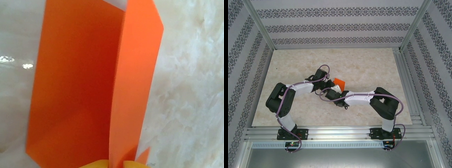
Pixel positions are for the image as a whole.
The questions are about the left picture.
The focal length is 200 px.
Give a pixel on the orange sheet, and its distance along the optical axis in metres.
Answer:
(76, 86), 0.118 metres

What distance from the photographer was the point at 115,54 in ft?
0.431

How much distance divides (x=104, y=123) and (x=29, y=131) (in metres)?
0.049

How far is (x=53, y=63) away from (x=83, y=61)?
1.8 centimetres

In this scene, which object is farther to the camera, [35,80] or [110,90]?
[110,90]

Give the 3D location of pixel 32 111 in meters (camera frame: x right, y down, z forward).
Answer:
(-0.043, 0.015, 0.105)

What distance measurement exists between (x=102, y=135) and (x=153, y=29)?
0.293ft

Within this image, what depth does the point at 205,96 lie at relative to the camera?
243 mm

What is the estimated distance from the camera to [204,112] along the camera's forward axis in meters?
0.250

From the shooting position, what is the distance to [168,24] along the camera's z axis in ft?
0.555

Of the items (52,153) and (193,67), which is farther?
(193,67)

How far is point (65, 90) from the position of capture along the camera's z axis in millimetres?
115

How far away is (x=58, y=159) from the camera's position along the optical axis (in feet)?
0.388

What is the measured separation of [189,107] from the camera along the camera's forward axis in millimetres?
220

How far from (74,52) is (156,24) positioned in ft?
0.253

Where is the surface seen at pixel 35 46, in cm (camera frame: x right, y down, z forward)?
(-3.9, -1.9, 10.3)

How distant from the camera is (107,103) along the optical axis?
0.440 feet

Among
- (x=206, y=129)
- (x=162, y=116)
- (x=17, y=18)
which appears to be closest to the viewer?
(x=17, y=18)
